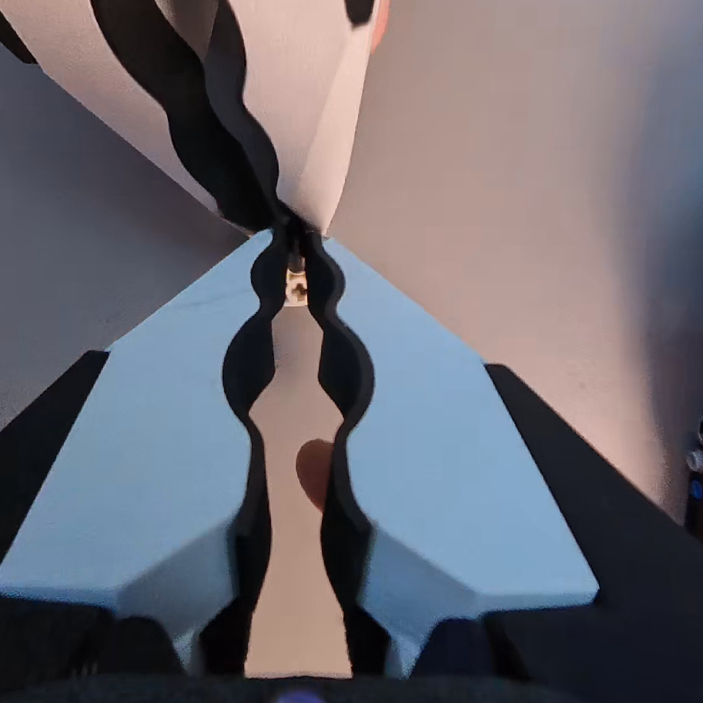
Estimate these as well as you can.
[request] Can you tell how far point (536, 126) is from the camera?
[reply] Approximately 14.9 cm
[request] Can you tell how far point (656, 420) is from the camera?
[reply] Approximately 17.2 cm
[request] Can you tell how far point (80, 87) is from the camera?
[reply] Approximately 11.1 cm
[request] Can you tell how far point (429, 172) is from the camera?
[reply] Approximately 15.4 cm
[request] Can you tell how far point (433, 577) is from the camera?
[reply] Approximately 6.9 cm
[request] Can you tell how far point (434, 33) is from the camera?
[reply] Approximately 14.3 cm
